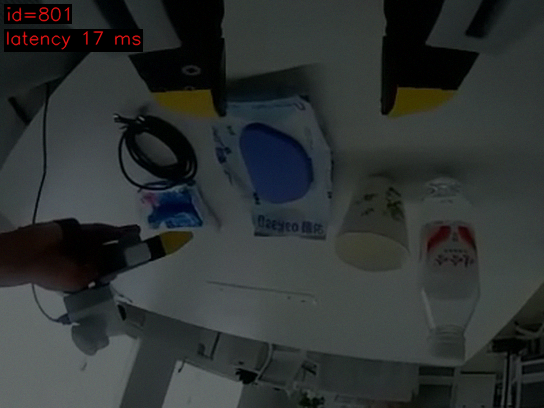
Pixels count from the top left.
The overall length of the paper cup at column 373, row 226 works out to 3.8 inches.
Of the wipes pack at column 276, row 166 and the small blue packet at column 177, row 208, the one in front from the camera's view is the wipes pack.
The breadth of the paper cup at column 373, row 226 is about 2.4 inches.
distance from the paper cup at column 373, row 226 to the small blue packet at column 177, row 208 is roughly 11.7 inches
